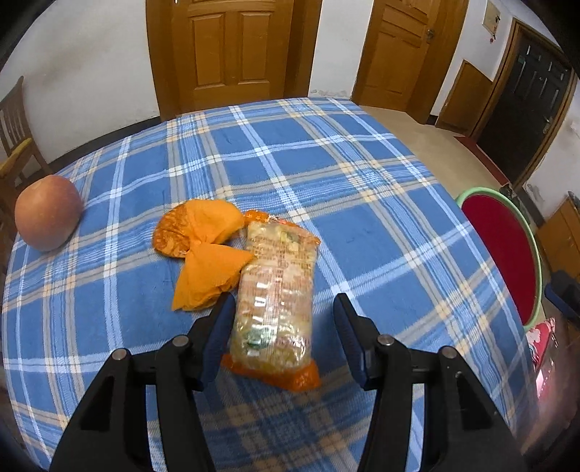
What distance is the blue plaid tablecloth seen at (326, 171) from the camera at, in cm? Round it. 20 centimetres
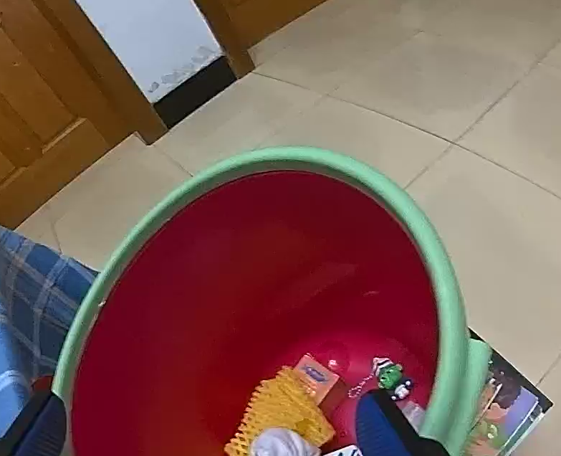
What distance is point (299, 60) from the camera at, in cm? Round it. 164 centimetres
